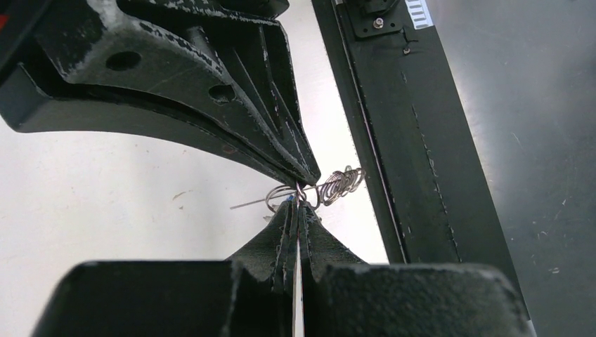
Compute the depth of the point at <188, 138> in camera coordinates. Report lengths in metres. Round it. About 0.12 m from the camera.
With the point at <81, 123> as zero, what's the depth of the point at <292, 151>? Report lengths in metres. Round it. Close to 0.06 m.
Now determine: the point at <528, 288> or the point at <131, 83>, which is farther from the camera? The point at <528, 288>, by depth.
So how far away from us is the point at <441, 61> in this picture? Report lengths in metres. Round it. 0.42 m, roughly.
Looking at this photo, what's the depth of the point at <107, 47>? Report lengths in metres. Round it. About 0.07 m.
